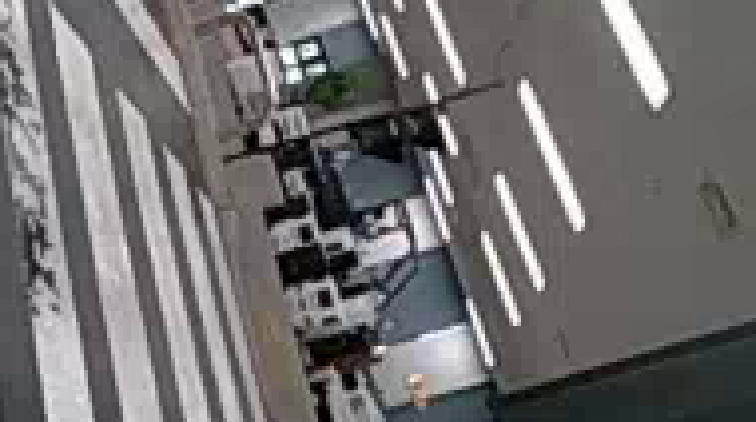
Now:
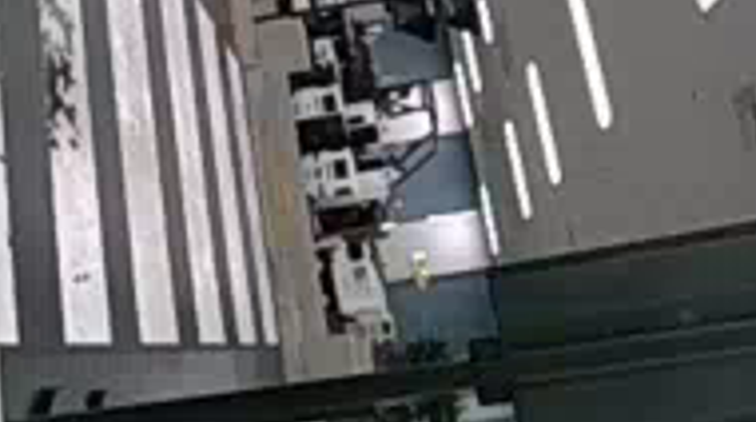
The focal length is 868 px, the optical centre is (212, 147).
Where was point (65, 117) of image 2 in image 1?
[44, 282]
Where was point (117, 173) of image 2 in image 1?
[101, 332]
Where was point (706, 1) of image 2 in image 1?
[656, 102]
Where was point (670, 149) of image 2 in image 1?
[647, 245]
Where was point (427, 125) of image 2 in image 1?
[405, 243]
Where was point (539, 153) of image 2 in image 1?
[519, 261]
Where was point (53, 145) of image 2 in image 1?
[34, 312]
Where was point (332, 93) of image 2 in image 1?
[308, 223]
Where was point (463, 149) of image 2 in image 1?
[444, 263]
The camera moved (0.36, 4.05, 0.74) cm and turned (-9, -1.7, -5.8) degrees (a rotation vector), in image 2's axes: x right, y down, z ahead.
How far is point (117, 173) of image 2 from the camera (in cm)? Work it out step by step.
Match in image 1: (101, 332)
Lens distortion: small
With the camera's turn undone = (101, 332) rotated by (9, 1.7, 5.8) degrees = (118, 182)
Shift in y = 182 - 173 = 9 px, too small to triangulate
Depth ≈ 342.2 cm
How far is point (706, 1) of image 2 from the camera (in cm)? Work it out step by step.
Match in image 1: (656, 102)
Lens distortion: small
With the camera's turn undone = (656, 102) rotated by (9, 1.7, 5.8) degrees = (706, 10)
Shift in y = 10 - 1 = 9 px, too small to triangulate
Depth ≈ 417.0 cm
